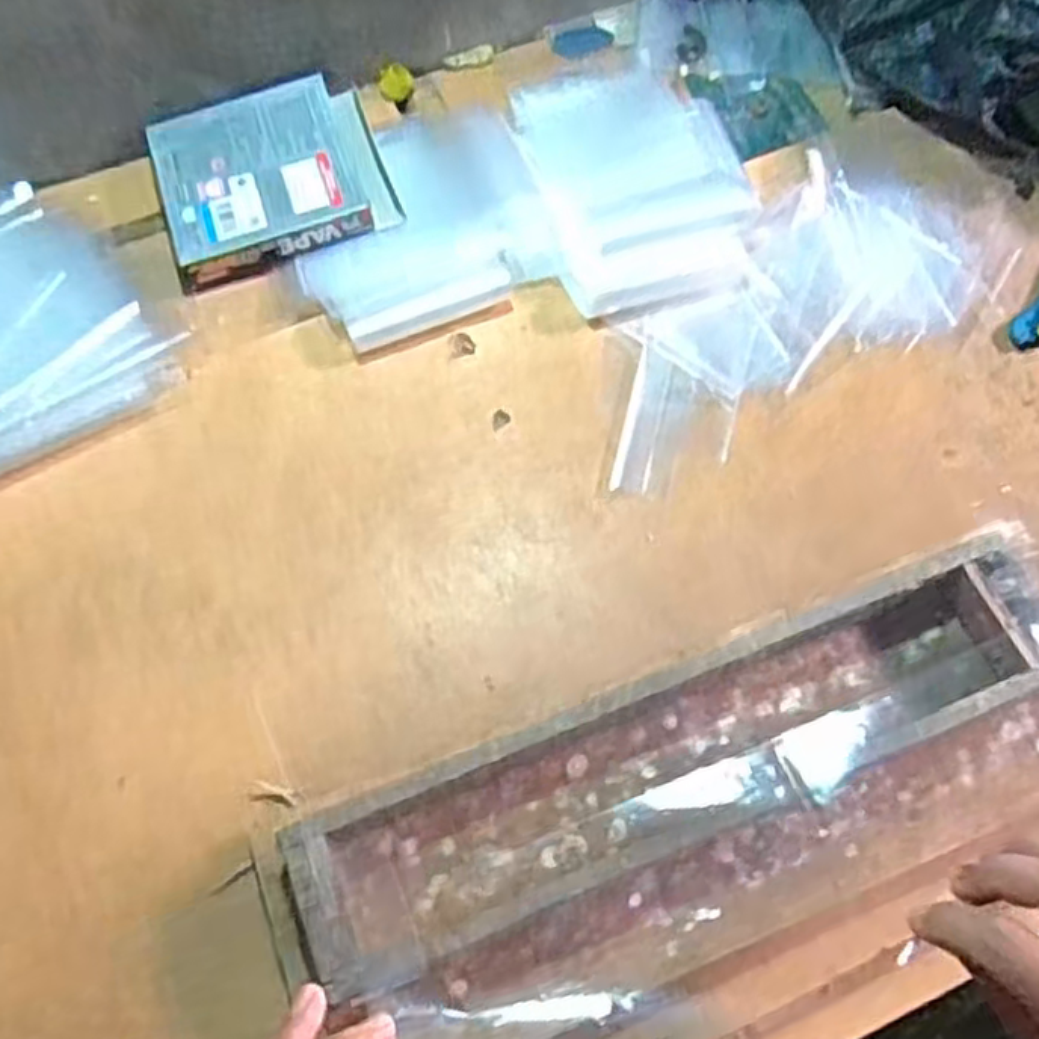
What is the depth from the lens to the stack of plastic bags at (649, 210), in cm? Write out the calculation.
Edge pixels: (607, 76), (676, 299)
Real span across the view ≈ 17.2 cm
Span in the image = sqrt((676 - 607)^2 + (299 - 76)^2) = 233 px
Focal length ≈ 970 px
Depth = focal length * real span / span in the image = 970 * 17.2 / 233 = 71.6 cm
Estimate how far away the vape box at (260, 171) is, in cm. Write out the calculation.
Edge pixels: (162, 213), (355, 153)
Real span across the view ≈ 14.8 cm
Span in the image = sqrt((355 - 162)^2 + (213 - 153)^2) = 202 px
Depth = focal length * real span / span in the image = 970 * 14.8 / 202 = 71.1 cm
